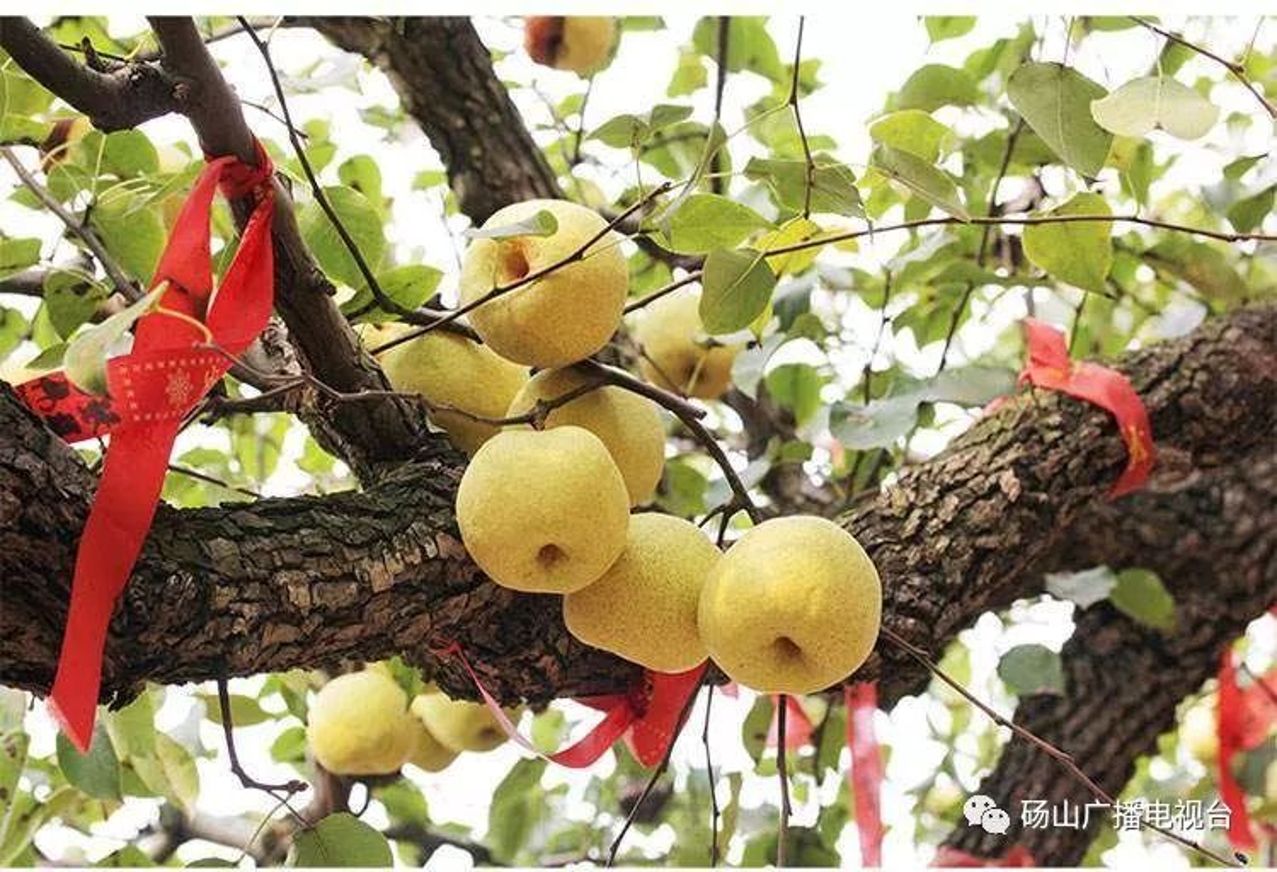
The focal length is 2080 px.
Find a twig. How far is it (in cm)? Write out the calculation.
Location: (1044, 746)
Edges: (881, 631), (1235, 866)
Apparent span = √((1235 − 881)² + (866 − 631)²) = 425 px
Physical span ≈ 23.1 cm
Depth = focal length × physical span / apparent span = 2080 × 23.1 / 425 = 113.1 cm
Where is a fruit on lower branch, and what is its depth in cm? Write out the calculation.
Location: (792, 607)
Edges: (712, 658), (867, 556)
Apparent span = √((867 − 712)² + (658 − 556)²) = 186 px
Physical span ≈ 8.9 cm
Depth = focal length × physical span / apparent span = 2080 × 8.9 / 186 = 99.5 cm
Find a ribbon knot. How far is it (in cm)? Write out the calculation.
Location: (154, 409)
Edges: (51, 711), (256, 143)
Apparent span = √((256 − 51)² + (711 − 143)²) = 604 px
Physical span ≈ 27.7 cm
Depth = focal length × physical span / apparent span = 2080 × 27.7 / 604 = 95.4 cm
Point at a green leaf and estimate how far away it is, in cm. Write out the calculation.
Location: (1155, 109)
Edges: (1092, 106), (1218, 113)
Apparent span = √((1218 − 1092)² + (113 − 106)²) = 126 px
Physical span ≈ 6.2 cm
Depth = focal length × physical span / apparent span = 2080 × 6.2 / 126 = 102.3 cm
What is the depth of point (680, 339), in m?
1.496
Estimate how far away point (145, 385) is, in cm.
95.1
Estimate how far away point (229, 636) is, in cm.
98.4
